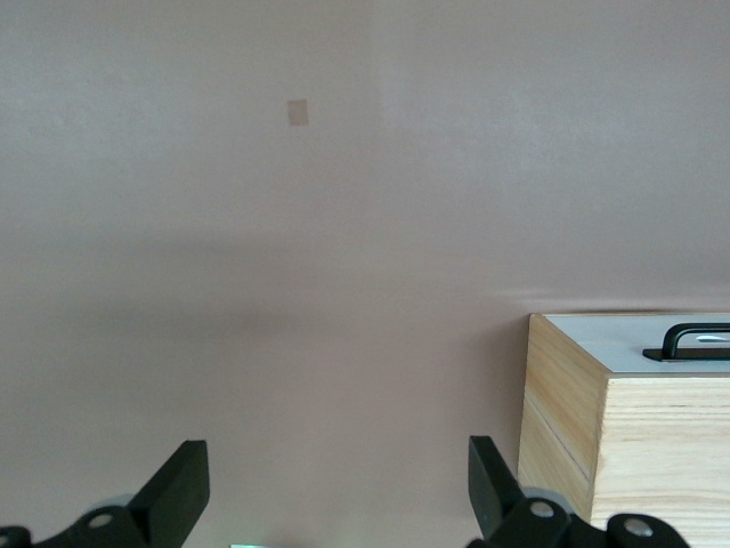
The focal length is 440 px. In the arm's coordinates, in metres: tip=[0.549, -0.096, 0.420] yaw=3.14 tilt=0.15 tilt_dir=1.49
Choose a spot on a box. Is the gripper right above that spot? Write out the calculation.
Box: pixel (627, 430)
Where the gripper would land: (364, 250)
Gap right in the picture: about 0.251 m
Gap up in the picture: about -0.145 m
Picture right, in the arm's axes = (cos(yaw), sin(yaw)) = (cos(3.14), sin(3.14)) = (-1.000, 0.002)
Picture up, in the arm's axes = (-sin(yaw), cos(yaw)) = (-0.002, -1.000)
Move = gap right * picture right + gap up * picture up = 0.251 * (-1.000, 0.002) + (-0.145) * (-0.002, -1.000) = (-0.251, 0.146) m
Target = tip + move = (0.549, -0.096) + (-0.251, 0.146) = (0.298, 0.050) m
Length of the move = sqrt((-0.251)^2 + 0.146^2) = 0.290 m
Lined up (within 0.02 m)? 0.290 >= 0.02, so no
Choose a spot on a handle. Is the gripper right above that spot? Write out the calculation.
Handle: pixel (667, 353)
Where the gripper would land: (364, 250)
Gap right in the picture: about 0.310 m
Gap up in the picture: about -0.086 m
Picture right, in the arm's axes = (cos(yaw), sin(yaw)) = (cos(3.14), sin(3.14)) = (-1.000, 0.002)
Picture up, in the arm's axes = (-sin(yaw), cos(yaw)) = (-0.002, -1.000)
Move = gap right * picture right + gap up * picture up = 0.310 * (-1.000, 0.002) + (-0.086) * (-0.002, -1.000) = (-0.310, 0.087) m
Target = tip + move = (0.549, -0.096) + (-0.310, 0.087) = (0.239, -0.009) m
Length of the move = sqrt((-0.310)^2 + 0.087^2) = 0.322 m
Lined up (within 0.02 m)? 0.322 >= 0.02, so no
